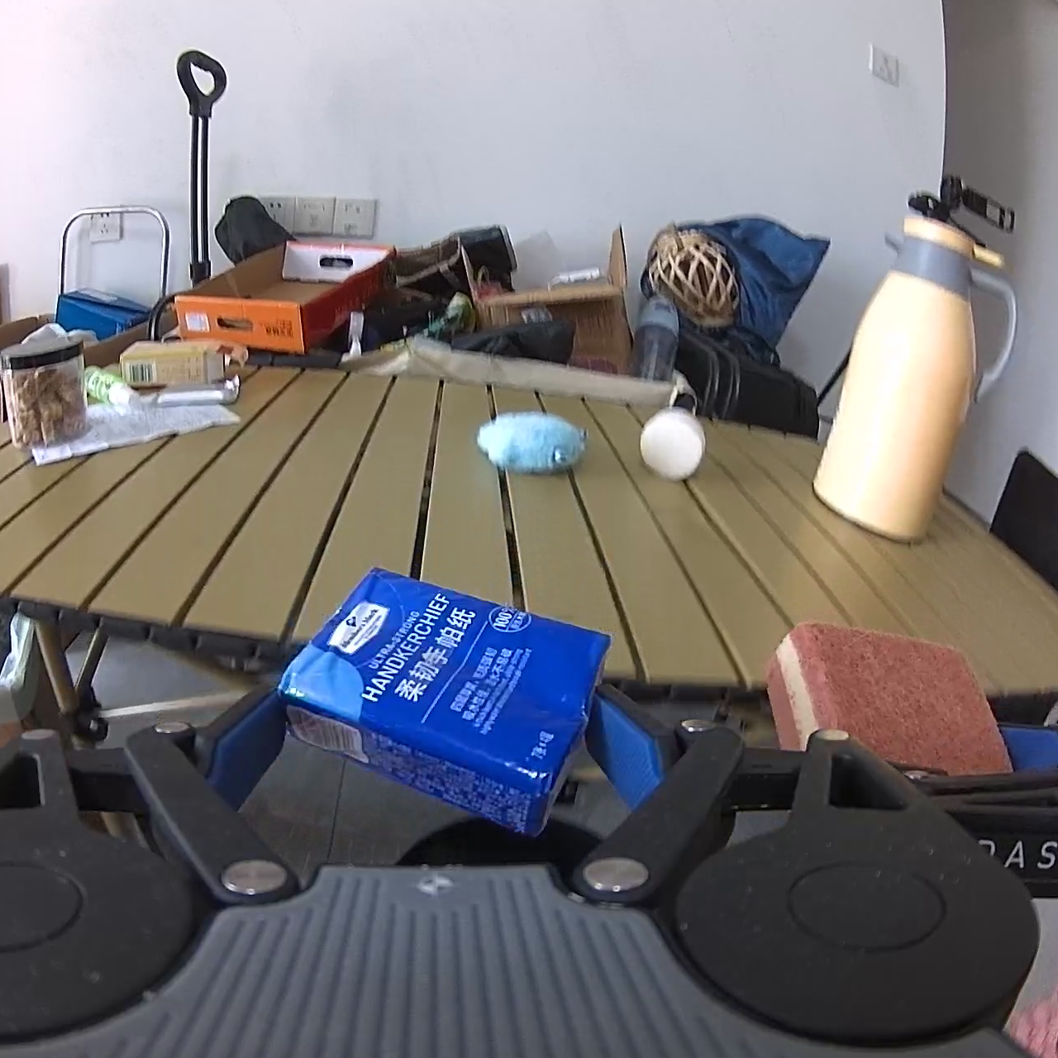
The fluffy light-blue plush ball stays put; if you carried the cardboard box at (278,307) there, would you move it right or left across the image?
right
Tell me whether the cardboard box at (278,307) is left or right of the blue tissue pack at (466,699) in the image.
left
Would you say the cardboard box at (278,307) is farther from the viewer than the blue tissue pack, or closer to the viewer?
farther
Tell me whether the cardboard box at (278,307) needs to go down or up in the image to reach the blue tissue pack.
down
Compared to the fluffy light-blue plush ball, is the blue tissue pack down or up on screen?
down
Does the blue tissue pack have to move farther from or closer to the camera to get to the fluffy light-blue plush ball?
farther
